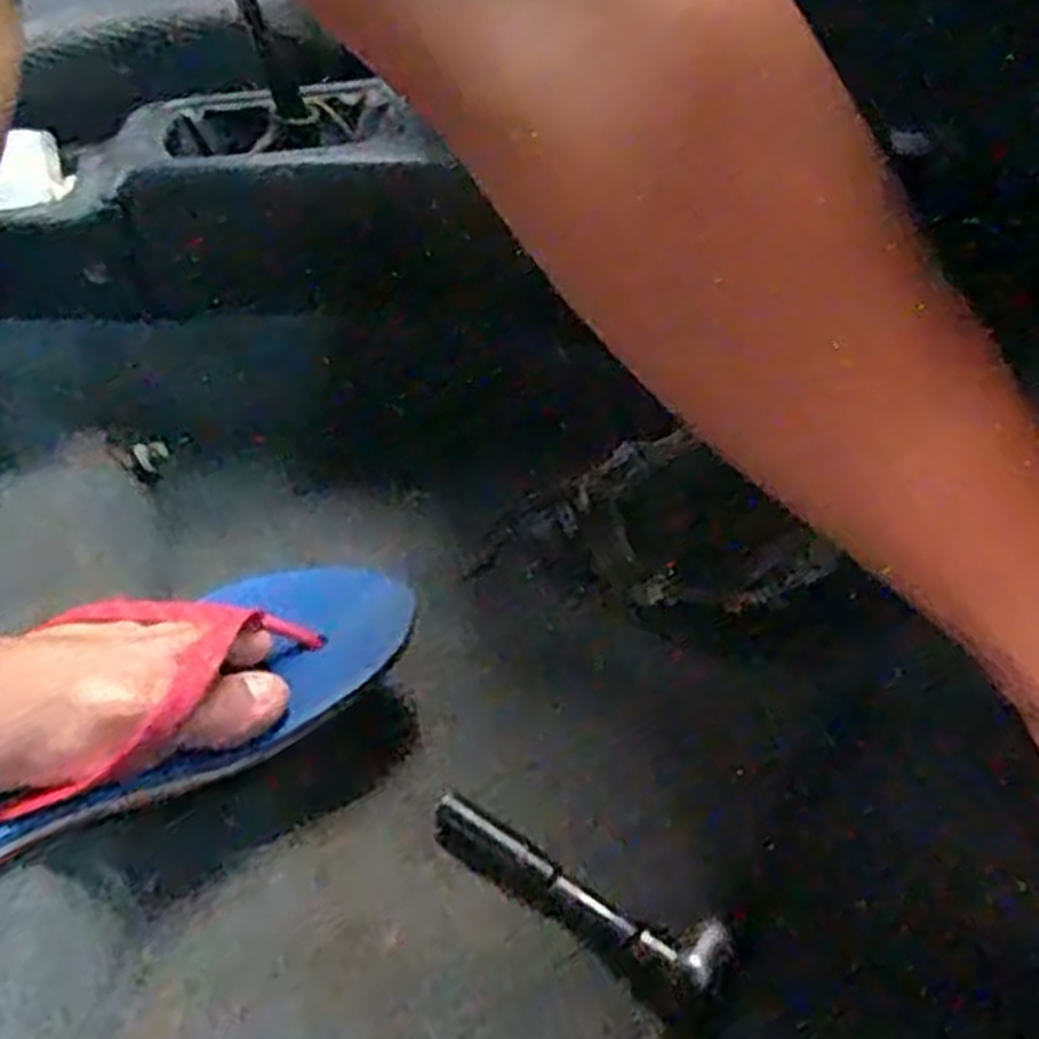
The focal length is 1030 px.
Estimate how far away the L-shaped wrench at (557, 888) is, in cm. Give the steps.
Edge pixels: (435, 830), (725, 966)
True size parallel to the image plane ≈ 14.0 cm
Size in the image = √((725 - 435)² + (966 - 830)²) = 320 px
Depth = focal length × true size / size in the image = 1030 × 14.0 / 320 = 45.1 cm
